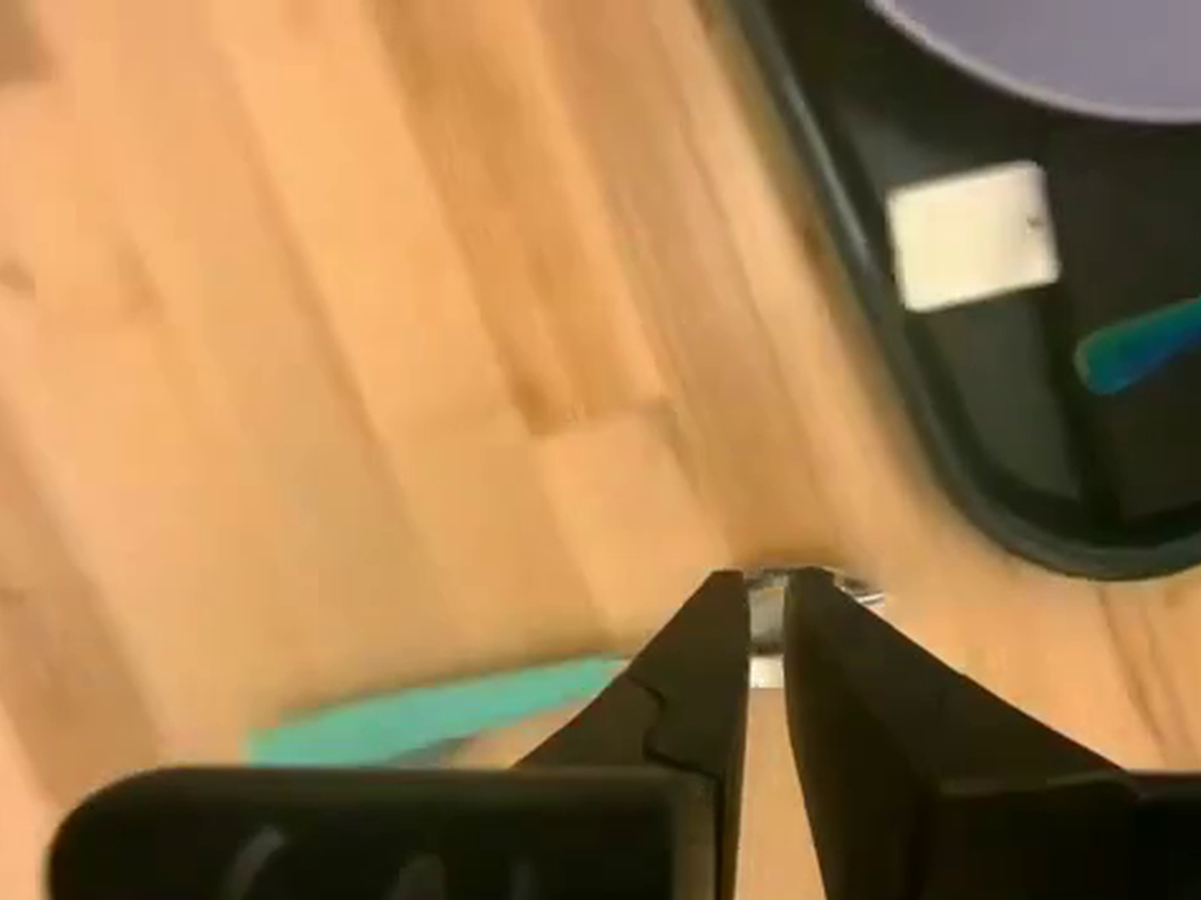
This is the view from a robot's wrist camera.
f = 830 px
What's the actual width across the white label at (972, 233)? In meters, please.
0.048 m
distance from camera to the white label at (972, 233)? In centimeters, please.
24.0 cm
